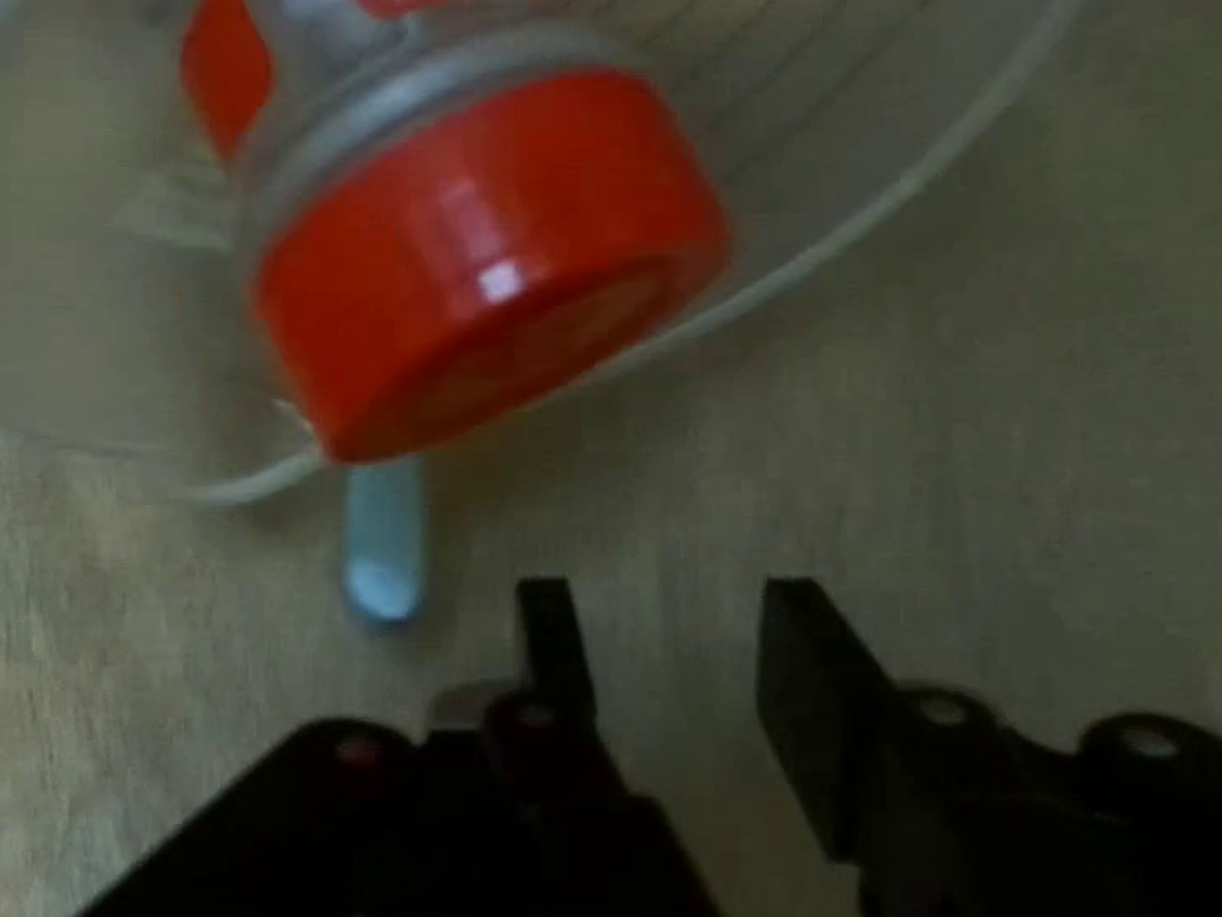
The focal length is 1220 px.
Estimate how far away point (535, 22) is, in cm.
11.5
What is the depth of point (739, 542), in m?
0.223
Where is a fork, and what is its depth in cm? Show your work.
Pixel: (386, 545)
Opposite edges: (344, 539), (426, 541)
Size in the image = sqrt((426 - 344)^2 + (541 - 539)^2) = 82 px
True size ≈ 1.5 cm
Depth = focal length * true size / size in the image = 1220 * 1.5 / 82 = 22.3 cm
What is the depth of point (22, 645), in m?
0.232
